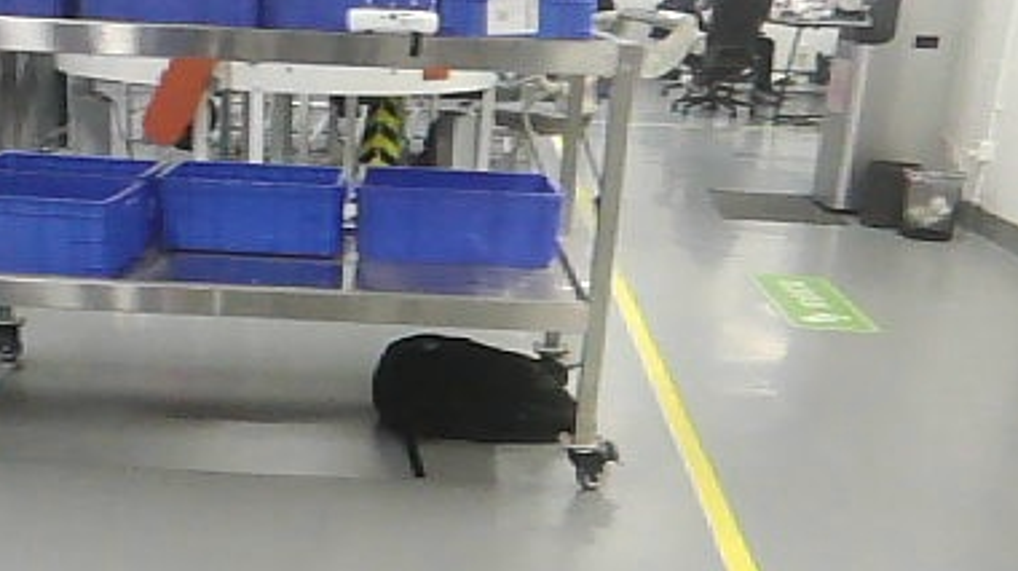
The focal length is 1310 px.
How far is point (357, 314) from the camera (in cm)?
257.4
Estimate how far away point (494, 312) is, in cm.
256.0
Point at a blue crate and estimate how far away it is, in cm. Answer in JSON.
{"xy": [421, 215], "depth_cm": 287.5}
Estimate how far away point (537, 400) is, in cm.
291.5
